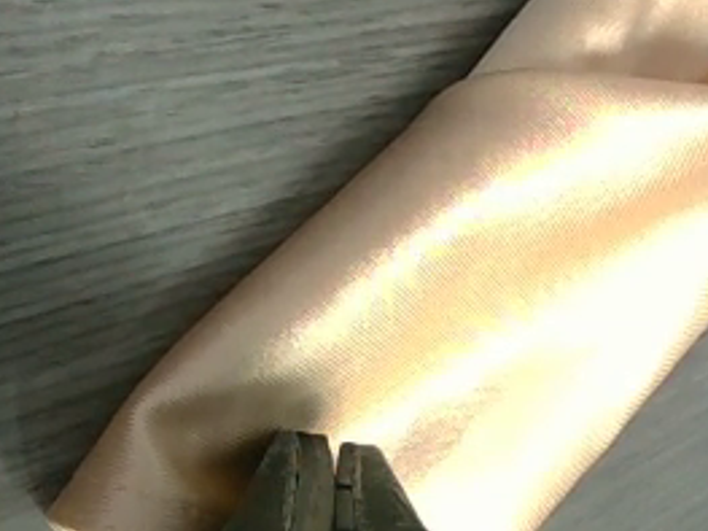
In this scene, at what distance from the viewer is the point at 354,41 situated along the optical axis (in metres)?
0.133

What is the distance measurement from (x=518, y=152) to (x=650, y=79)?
2.6 centimetres

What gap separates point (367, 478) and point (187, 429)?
28mm

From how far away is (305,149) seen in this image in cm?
13.6

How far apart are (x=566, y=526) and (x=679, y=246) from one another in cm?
10.4

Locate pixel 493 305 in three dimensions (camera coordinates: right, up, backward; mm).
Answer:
(20, -6, -155)

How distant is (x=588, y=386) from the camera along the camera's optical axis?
0.579 ft

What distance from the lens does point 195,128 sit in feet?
0.403

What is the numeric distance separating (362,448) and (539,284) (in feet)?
0.134

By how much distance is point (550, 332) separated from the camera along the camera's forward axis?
6.48 inches

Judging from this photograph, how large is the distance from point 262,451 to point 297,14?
0.058 meters

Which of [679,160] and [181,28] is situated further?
[679,160]

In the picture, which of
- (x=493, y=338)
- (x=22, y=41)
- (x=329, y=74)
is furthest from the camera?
(x=493, y=338)

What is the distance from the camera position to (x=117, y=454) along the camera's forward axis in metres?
0.133

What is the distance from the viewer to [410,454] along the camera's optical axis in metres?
0.160

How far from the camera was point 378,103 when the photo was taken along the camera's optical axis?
141 mm

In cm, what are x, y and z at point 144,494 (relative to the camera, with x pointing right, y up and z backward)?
(-2.7, -2.9, -13.4)

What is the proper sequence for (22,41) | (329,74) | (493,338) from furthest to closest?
(493,338), (329,74), (22,41)

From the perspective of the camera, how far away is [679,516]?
303 mm

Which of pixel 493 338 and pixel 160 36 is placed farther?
pixel 493 338

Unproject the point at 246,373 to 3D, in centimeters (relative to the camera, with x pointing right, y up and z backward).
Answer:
(-1.4, -1.4, -13.7)

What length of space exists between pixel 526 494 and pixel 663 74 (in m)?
0.073
